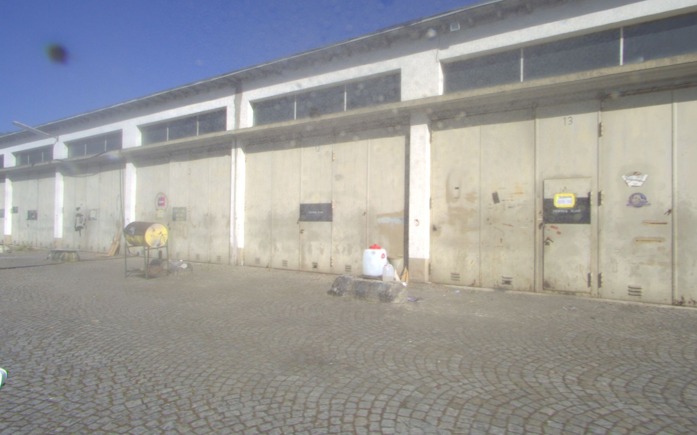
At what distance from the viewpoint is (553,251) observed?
7526 millimetres

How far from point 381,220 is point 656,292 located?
5.47 metres

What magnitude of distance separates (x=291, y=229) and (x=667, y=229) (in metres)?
8.35

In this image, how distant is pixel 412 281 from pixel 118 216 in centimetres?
1296

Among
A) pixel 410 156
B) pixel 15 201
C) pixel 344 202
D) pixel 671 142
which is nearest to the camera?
pixel 671 142

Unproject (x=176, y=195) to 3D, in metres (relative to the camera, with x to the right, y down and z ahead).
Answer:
(-6.03, -0.74, 14.19)

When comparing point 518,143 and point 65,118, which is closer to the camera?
point 518,143

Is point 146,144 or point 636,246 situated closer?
point 636,246

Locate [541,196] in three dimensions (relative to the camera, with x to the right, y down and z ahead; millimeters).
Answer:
(3753, -395, 7664)

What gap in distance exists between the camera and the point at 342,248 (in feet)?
33.6

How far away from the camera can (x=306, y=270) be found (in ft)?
35.6

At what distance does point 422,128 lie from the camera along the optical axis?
8940 mm

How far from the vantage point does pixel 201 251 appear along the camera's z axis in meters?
13.4

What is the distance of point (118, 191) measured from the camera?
16.3 metres

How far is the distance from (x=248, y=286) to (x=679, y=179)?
27.4ft

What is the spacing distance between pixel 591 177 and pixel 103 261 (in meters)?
14.3

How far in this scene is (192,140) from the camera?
42.9 feet

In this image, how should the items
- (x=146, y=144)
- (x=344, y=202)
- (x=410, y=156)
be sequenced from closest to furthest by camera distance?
(x=410, y=156) → (x=344, y=202) → (x=146, y=144)

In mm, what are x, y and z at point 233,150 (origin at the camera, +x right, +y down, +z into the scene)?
(-3529, -1990, 12392)

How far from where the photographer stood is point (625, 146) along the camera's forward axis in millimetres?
6921

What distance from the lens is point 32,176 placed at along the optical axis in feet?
68.8

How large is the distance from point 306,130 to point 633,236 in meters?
7.78

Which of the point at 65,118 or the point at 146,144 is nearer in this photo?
the point at 146,144
